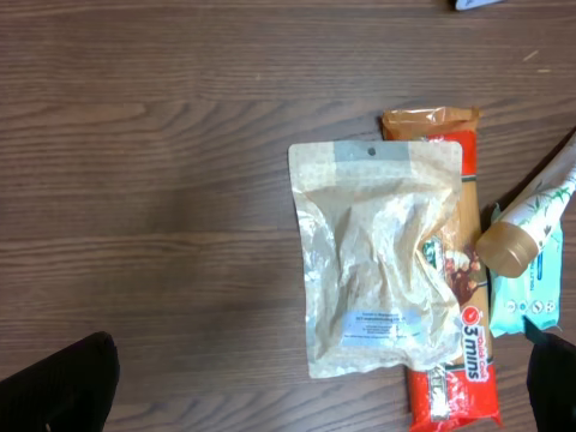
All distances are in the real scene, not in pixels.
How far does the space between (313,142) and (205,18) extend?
0.15 meters

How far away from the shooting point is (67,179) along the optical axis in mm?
374

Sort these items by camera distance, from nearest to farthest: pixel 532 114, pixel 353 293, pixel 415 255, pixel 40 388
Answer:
pixel 40 388 < pixel 415 255 < pixel 353 293 < pixel 532 114

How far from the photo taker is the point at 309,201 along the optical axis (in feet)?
1.24

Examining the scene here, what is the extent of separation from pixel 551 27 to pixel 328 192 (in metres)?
0.30

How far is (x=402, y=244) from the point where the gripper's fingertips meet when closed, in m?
0.27

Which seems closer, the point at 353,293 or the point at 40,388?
the point at 40,388

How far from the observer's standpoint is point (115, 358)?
9.1 centimetres

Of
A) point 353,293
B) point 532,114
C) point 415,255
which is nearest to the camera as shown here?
point 415,255

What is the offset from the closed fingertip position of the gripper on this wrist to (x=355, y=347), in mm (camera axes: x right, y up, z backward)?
(58, -91, -271)

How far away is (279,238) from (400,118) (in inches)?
6.51

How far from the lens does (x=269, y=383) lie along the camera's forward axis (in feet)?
1.28

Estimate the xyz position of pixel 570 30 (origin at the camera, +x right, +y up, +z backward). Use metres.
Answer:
(0.302, 0.199, -0.391)

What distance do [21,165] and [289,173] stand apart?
0.804 ft

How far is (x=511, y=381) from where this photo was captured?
15.75 inches

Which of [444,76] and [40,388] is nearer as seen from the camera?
[40,388]

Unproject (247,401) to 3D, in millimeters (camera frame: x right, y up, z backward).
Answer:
(-39, -184, -388)

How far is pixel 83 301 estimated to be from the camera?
0.38m

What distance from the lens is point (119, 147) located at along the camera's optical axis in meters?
0.38

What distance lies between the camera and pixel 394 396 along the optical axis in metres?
0.40

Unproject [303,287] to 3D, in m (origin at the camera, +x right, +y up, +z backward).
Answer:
(0.016, -0.071, -0.387)

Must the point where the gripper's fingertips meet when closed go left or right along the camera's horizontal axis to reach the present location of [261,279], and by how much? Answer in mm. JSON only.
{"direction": "left", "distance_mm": 32}

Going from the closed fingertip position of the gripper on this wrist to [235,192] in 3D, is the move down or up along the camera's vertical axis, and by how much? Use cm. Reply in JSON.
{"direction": "up", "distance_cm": 5.7}

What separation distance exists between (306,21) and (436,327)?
1.038 feet

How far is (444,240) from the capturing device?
0.35 m

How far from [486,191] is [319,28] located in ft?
0.78
